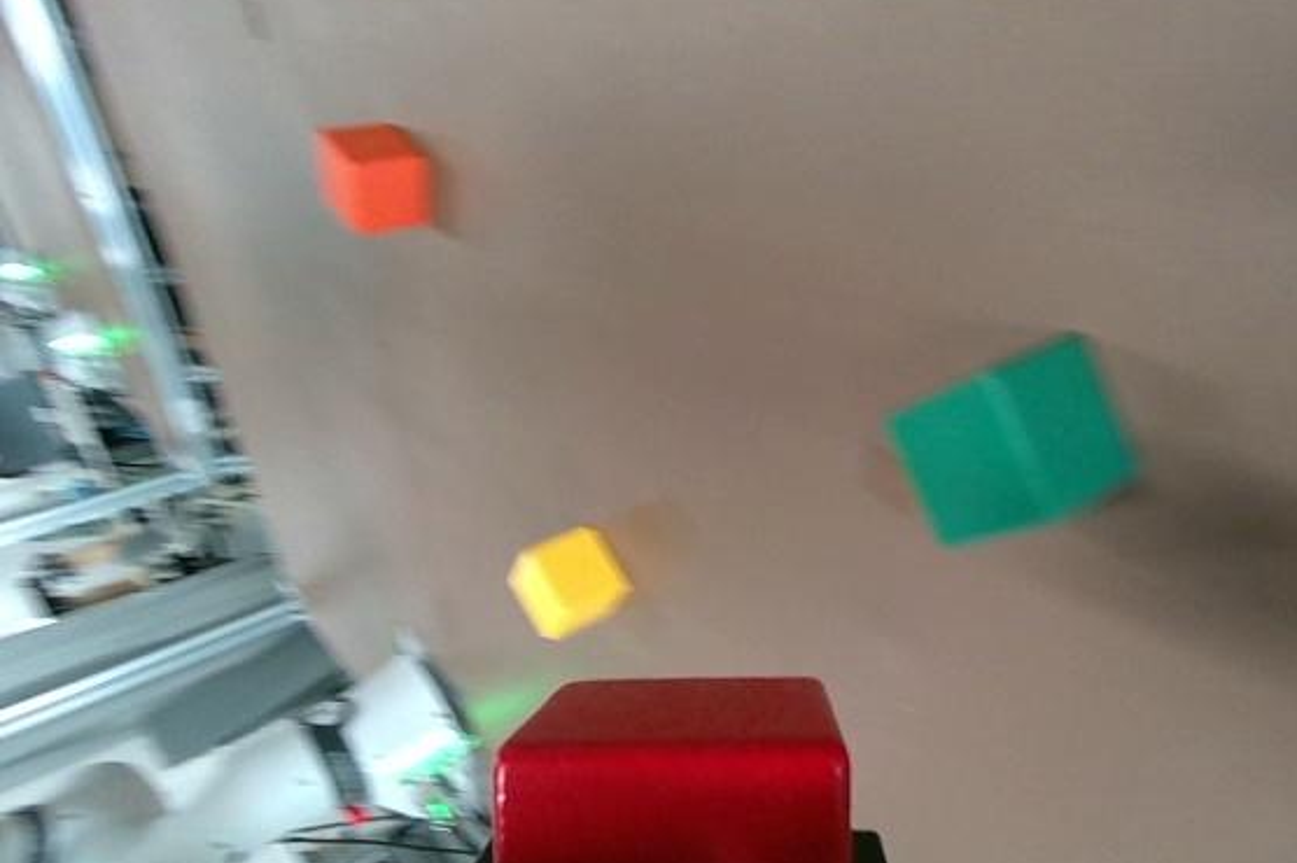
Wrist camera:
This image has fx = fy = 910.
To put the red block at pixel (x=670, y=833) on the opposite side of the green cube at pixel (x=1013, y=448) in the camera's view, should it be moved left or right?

right

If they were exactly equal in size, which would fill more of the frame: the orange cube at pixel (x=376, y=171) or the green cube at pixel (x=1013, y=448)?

the green cube

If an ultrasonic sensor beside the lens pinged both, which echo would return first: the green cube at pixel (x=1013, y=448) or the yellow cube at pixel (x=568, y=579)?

the green cube

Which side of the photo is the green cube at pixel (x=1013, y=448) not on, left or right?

left

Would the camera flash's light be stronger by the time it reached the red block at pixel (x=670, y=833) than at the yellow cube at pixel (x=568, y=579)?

yes

